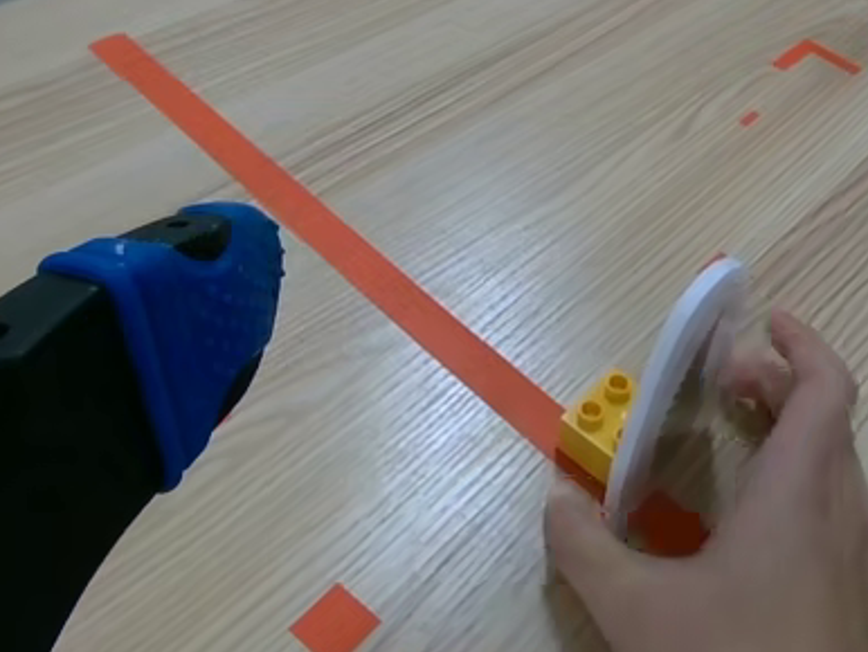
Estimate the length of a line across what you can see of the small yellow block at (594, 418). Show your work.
Physical size ≈ 3.4 cm
Opposite edges: (580, 465), (609, 373)
Apparent size = √((609 − 580)² + (465 − 373)²) = 96 px
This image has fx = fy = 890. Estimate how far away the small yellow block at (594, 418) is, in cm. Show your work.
Depth = focal length × physical size / apparent size = 890 × 3.4 / 96 = 31.5 cm
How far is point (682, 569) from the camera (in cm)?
23.9
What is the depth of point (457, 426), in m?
0.33
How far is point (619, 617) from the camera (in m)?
0.24
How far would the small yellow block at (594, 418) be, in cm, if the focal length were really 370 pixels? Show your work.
Depth = focal length × physical size / apparent size = 370 × 3.4 / 96 = 13.1 cm
